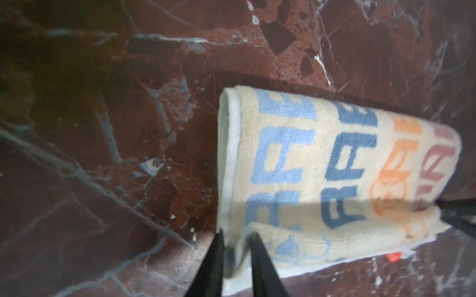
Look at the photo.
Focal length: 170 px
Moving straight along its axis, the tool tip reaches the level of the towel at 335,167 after 0.043 m.
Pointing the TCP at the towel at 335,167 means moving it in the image up.
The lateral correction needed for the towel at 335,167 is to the right.
